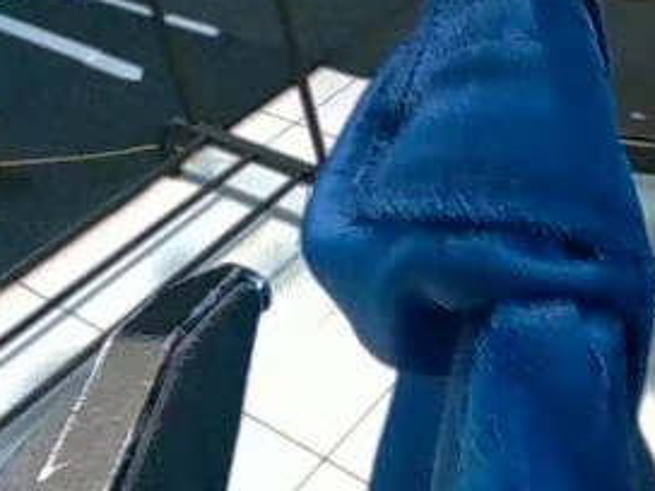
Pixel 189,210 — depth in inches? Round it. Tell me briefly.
Somewhere near 58 in.

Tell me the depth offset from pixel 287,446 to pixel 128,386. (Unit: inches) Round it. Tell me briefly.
Approximately -41 in.

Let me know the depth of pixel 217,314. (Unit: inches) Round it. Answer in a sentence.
Its depth is about 4 in.

